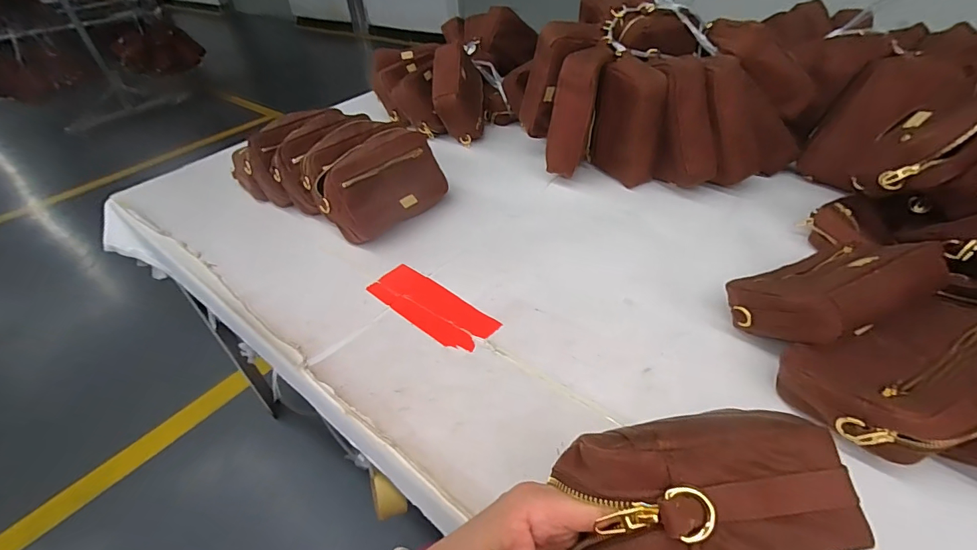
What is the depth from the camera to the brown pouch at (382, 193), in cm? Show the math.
Edge pixels: (322, 213), (432, 152)
Physical size parallel to the image plane ≈ 20.2 cm
Size in the image = √((432 - 322)² + (213 - 152)²) = 126 px
Focal length ≈ 440 px
Distance from the camera = focal length × physical size / size in the image = 440 × 20.2 / 126 = 70.5 cm
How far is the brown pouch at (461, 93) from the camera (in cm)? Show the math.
Edge pixels: (458, 42), (462, 144)
Physical size parallel to the image plane ≈ 21.9 cm
Size in the image = √((462 - 458)² + (144 - 42)²) = 102 px
Distance from the camera = focal length × physical size / size in the image = 440 × 21.9 / 102 = 94.5 cm
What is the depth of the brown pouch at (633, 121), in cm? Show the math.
Edge pixels: (638, 59), (620, 183)
Physical size parallel to the image plane ≈ 20.8 cm
Size in the image = √((638 - 620)² + (183 - 59)²) = 125 px
Distance from the camera = focal length × physical size / size in the image = 440 × 20.8 / 125 = 73.2 cm
